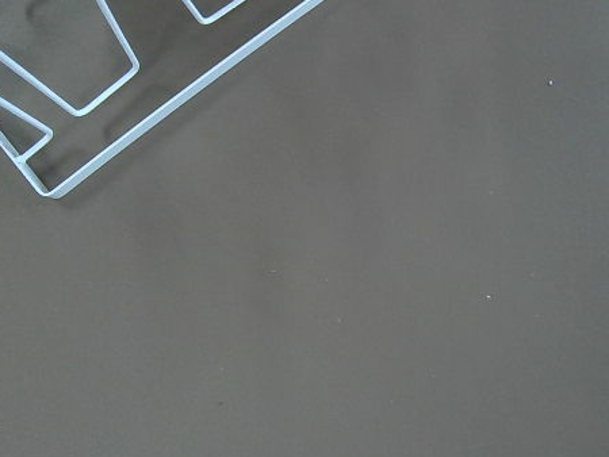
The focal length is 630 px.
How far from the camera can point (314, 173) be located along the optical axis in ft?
1.191

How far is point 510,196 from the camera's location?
0.361m

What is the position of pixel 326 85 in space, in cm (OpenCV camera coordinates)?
(1.3, -8.3, 36.6)

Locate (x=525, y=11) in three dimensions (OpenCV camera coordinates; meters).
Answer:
(0.132, -0.129, 0.367)

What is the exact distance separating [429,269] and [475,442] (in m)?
0.102

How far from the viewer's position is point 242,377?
1.173ft

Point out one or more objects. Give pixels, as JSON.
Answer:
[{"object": "wire rack", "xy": [121, 65]}]

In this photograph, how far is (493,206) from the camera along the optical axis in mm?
361

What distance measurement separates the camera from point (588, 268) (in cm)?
35.9

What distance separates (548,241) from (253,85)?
194mm

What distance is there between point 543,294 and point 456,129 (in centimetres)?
10.9

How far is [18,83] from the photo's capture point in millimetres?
368

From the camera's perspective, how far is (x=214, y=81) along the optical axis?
14.43 inches

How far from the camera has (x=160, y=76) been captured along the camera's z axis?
36.7 cm

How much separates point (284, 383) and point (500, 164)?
17.7 centimetres
